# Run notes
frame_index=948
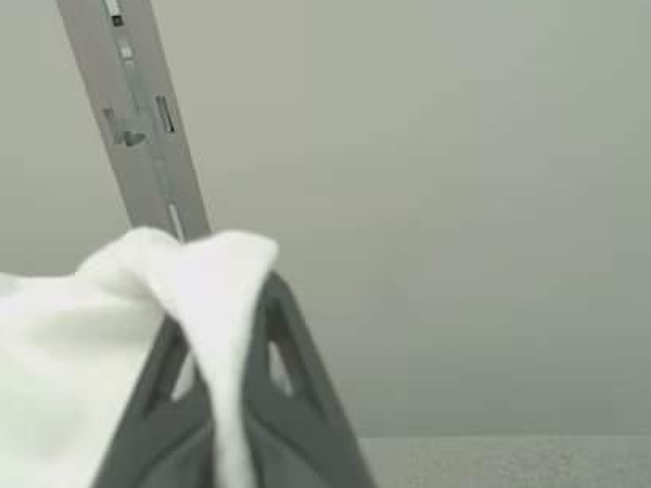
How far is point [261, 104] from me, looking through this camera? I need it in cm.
Close to 57.5 cm.
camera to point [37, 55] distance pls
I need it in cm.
The depth is 56.1 cm.
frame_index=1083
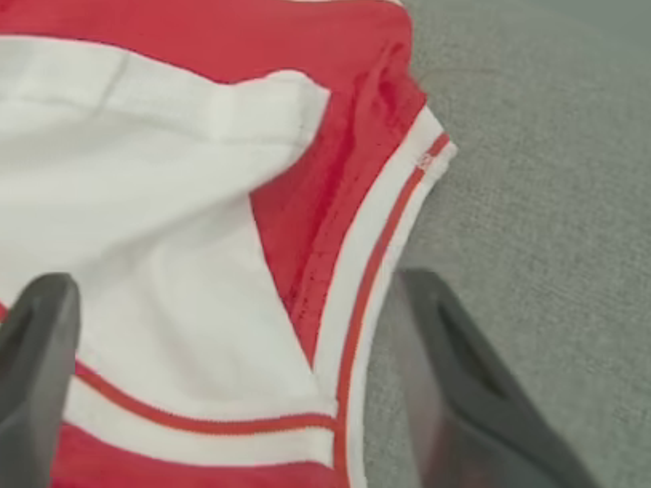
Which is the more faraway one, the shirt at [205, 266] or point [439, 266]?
The farther one is point [439, 266].
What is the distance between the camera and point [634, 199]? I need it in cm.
Close to 27.4 cm.
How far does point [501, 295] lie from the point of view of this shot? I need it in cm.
23.6 cm.
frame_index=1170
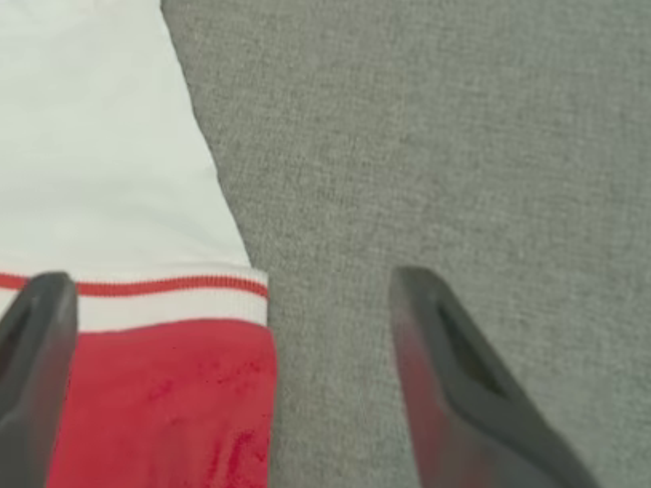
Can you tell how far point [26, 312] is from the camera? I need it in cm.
Depth: 9.5 cm.
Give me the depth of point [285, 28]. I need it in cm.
That's 22.6 cm.
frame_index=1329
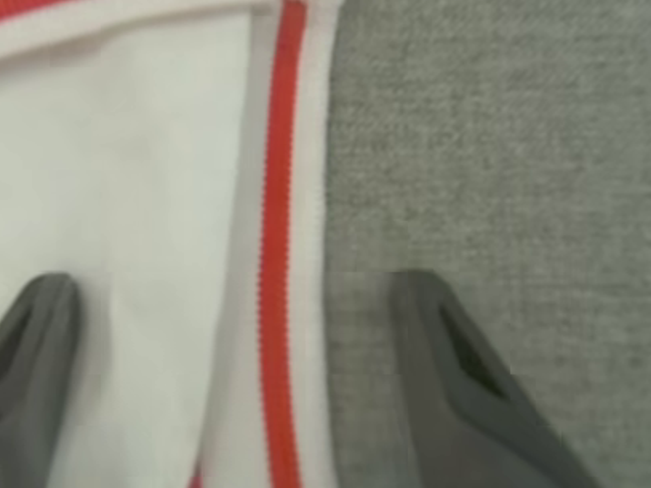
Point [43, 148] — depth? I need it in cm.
It's 9.9 cm away.
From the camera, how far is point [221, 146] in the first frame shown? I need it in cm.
Maybe 59.8 cm.
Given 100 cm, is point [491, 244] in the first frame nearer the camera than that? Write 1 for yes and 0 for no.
1
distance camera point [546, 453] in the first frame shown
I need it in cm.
44.9 cm, roughly.
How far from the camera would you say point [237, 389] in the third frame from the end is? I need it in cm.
18.3 cm from the camera.
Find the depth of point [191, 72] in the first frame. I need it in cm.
About 56.6 cm.
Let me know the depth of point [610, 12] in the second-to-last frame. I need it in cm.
Roughly 24.5 cm.
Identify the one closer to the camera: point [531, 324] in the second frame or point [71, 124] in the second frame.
Point [71, 124] in the second frame, I think.
